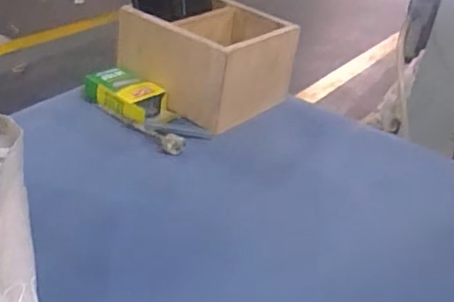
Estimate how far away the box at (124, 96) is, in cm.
89.0
